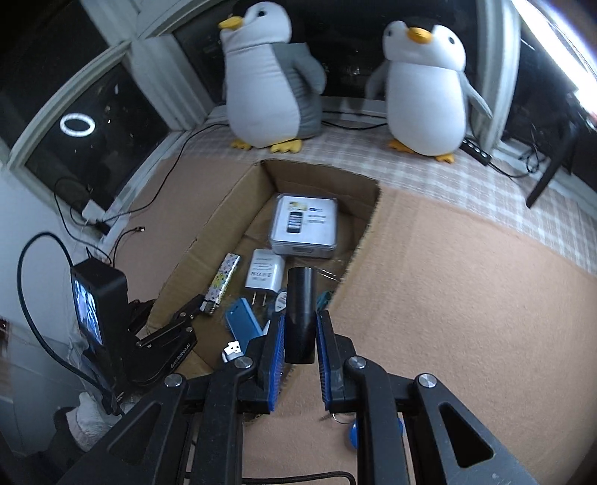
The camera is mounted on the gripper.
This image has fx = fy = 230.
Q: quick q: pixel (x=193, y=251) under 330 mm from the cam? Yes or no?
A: Yes.
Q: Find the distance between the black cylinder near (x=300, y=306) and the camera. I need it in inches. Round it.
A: 5 in.
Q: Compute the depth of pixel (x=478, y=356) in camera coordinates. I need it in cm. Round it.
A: 17 cm.
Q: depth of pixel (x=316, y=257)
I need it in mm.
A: 246 mm.
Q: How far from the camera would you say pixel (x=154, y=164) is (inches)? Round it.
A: 20 in.
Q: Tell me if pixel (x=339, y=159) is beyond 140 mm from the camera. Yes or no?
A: Yes.
